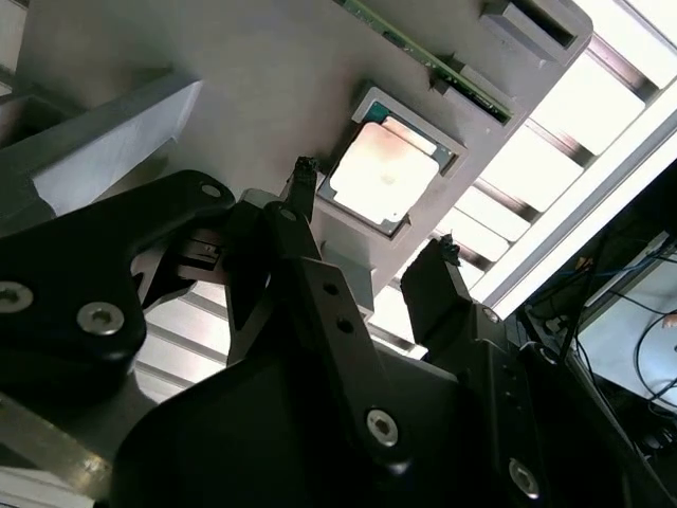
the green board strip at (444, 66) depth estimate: 17.3 cm
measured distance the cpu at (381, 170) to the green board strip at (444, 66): 5.4 cm
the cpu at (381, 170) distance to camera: 20.3 cm
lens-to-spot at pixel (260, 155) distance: 21.5 cm
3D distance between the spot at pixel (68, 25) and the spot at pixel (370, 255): 18.4 cm
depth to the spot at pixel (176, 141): 21.2 cm
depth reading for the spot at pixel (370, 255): 24.6 cm
